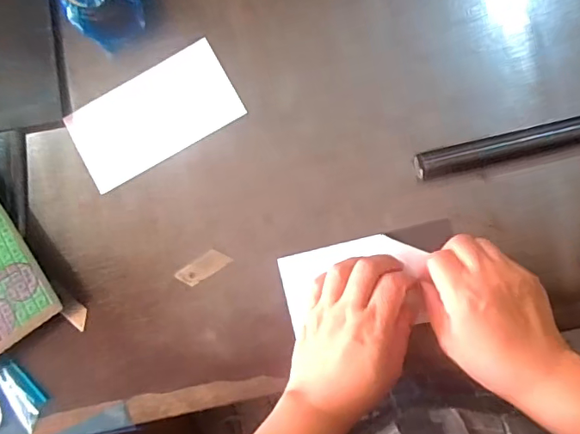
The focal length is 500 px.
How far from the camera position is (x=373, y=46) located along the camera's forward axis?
44.2cm

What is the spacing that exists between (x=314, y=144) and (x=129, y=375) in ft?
0.861

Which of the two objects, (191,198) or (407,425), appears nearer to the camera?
(407,425)

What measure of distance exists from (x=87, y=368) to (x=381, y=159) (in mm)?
320

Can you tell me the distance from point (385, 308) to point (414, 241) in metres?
0.082

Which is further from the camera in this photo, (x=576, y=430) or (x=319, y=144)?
(x=319, y=144)

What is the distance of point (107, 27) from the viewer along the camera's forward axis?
1.452 ft

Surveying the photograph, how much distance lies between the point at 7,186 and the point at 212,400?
27.0cm

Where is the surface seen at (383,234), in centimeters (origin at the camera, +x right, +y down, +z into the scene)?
(8.1, 1.5, 43.3)

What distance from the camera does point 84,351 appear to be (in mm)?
448

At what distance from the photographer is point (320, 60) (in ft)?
1.456

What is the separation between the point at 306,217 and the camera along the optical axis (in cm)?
44.1

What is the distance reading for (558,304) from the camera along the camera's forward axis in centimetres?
41.9

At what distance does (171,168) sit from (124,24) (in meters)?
0.133

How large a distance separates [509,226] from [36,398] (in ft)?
1.450

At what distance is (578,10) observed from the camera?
431 mm

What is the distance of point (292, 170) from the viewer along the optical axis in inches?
17.52

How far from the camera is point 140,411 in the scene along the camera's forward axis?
43.4cm

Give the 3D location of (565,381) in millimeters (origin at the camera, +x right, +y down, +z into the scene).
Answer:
(184, 109, 332)

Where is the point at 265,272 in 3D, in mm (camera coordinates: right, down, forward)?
(-22, 49, 439)

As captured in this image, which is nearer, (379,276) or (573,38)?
(379,276)
